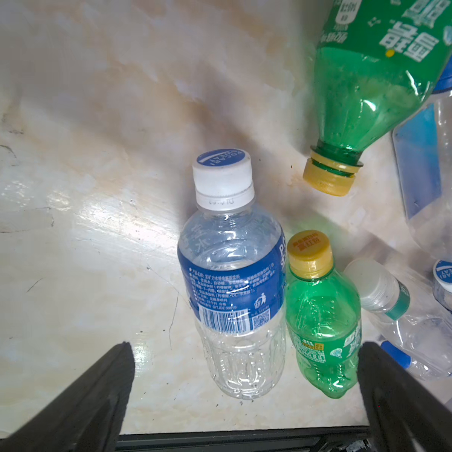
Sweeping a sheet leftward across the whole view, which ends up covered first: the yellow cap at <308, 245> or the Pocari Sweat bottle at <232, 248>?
The yellow cap
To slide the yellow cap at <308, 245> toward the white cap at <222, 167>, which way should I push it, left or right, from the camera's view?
Left
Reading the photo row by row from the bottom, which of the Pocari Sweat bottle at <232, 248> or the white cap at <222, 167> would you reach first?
The Pocari Sweat bottle
